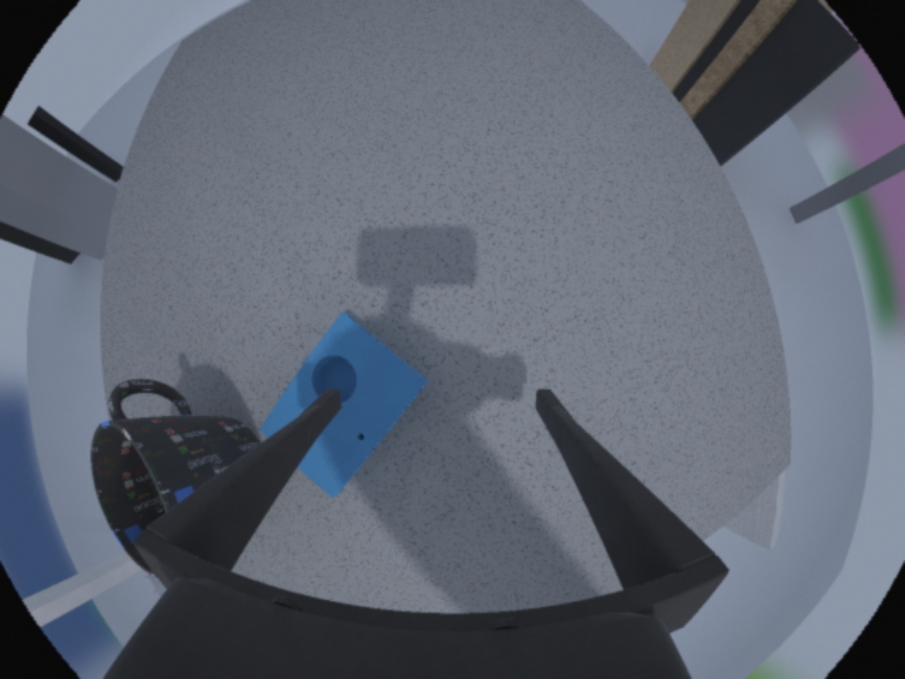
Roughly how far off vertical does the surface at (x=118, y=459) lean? Approximately 1 degree
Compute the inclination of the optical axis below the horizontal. Approximately 84 degrees
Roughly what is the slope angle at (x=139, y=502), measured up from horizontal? Approximately 88 degrees
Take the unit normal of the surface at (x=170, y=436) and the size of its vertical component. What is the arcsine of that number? Approximately 1 degree
